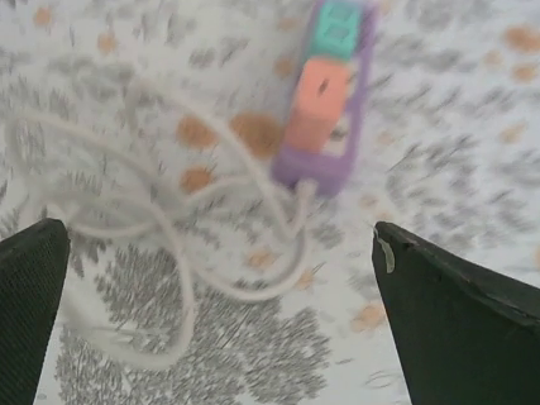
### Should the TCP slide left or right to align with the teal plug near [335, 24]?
right

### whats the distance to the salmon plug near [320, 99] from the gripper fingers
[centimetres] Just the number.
16.2

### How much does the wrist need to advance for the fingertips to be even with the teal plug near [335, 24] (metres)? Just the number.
0.189

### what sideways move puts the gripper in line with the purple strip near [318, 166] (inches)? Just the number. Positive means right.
2.5

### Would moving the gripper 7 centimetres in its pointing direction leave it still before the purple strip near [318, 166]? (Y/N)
Y.

